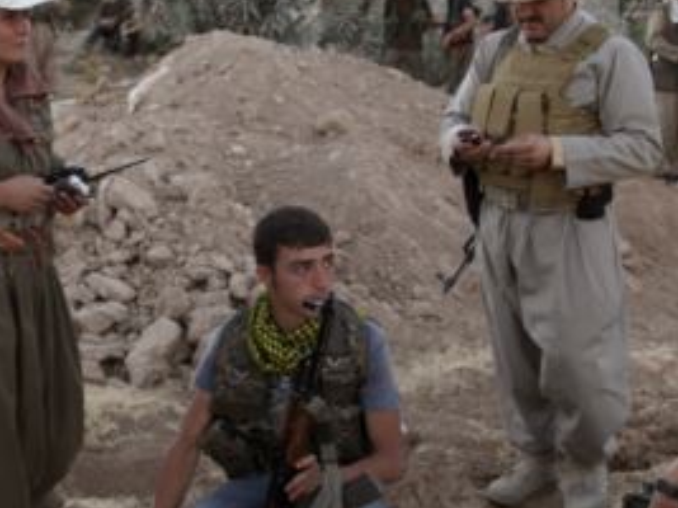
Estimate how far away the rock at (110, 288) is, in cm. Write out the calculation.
Endpoints: (85, 282), (136, 293)
Real size ≈ 26.5 cm
Size in pixels = √((136 - 85)² + (293 - 282)²) = 52 px
Focal length ≈ 1170 px
Depth = focal length × real size / size in pixels = 1170 × 26.5 / 52 = 596.2 cm
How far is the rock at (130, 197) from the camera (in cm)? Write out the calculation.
Endpoints: (104, 183), (158, 212)
Real size ≈ 34.0 cm
Size in pixels = √((158 - 104)² + (212 - 183)²) = 61 px
Depth = focal length × real size / size in pixels = 1170 × 34.0 / 61 = 652.1 cm
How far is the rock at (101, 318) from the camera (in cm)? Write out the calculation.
Endpoints: (74, 321), (130, 310)
Real size ≈ 27.5 cm
Size in pixels = √((130 - 74)² + (321 - 310)²) = 57 px
Depth = focal length × real size / size in pixels = 1170 × 27.5 / 57 = 564.5 cm
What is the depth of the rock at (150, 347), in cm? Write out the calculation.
Endpoints: (177, 321), (133, 386)
Real size ≈ 35.9 cm
Size in pixels = √((177 - 133)² + (386 - 321)²) = 78 px
Depth = focal length × real size / size in pixels = 1170 × 35.9 / 78 = 538.5 cm
